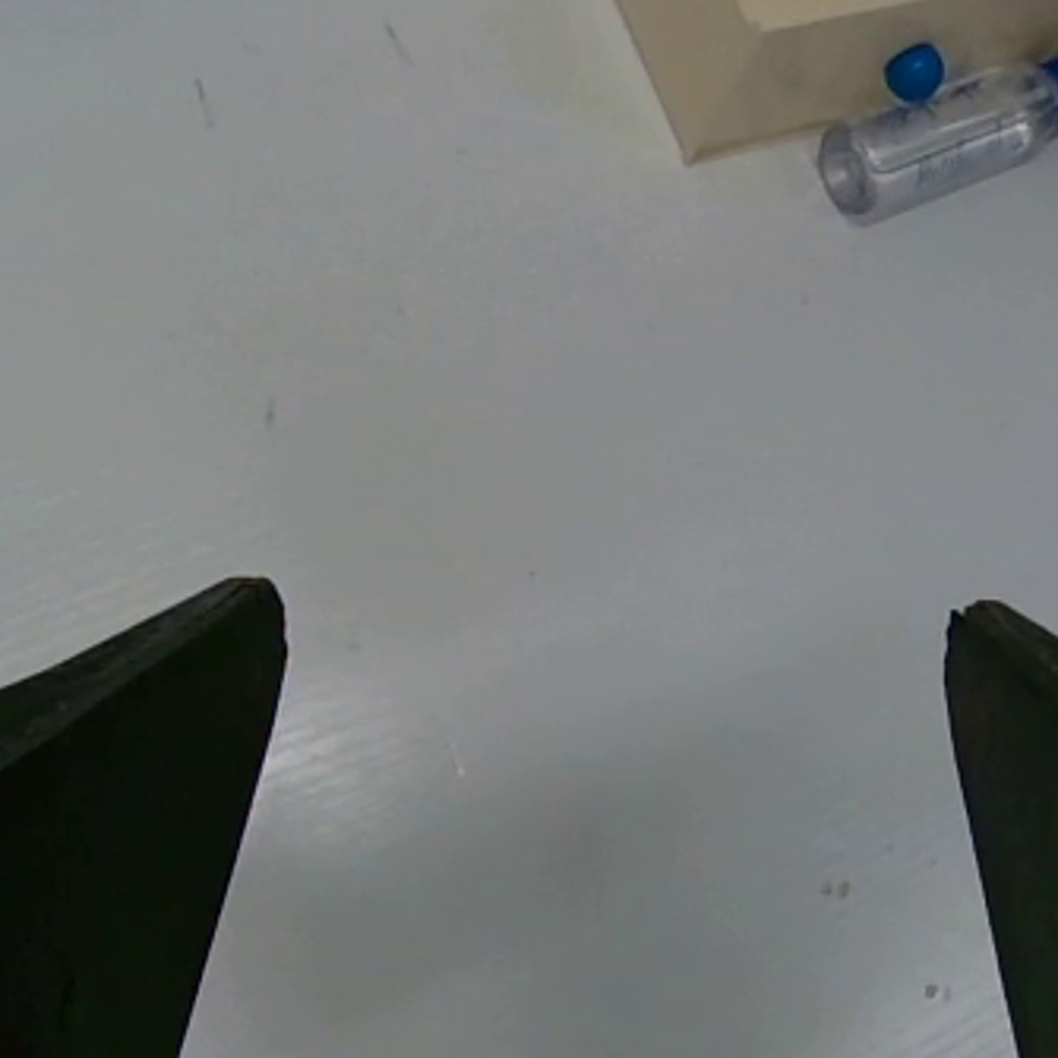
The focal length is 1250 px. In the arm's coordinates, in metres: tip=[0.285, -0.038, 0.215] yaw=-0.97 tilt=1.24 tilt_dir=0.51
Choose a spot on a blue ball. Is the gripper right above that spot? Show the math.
Blue ball: at (914, 77)
Where the gripper would land: (438, 789)
Gap right in the picture ≈ 0.134 m
Gap up in the picture ≈ 0.227 m
Picture right, in the arm's axes = (cos(yaw), sin(yaw)) = (cos(-0.97), sin(-0.97)) = (0.565, -0.825)
Picture up, in the arm's axes = (-sin(yaw), cos(yaw)) = (0.825, 0.565)
Move = gap right × picture right + gap up × picture up = 0.134 × (0.565, -0.825) + 0.227 × (0.825, 0.565) = (0.263, 0.018) m
Target = tip + move = (0.285, -0.038) + (0.263, 0.018) = (0.548, -0.020) m
Length of the move = √(0.263² + 0.018²) = 0.264 m
Lined up (within 0.02 m)? 0.264 ≥ 0.02, so no
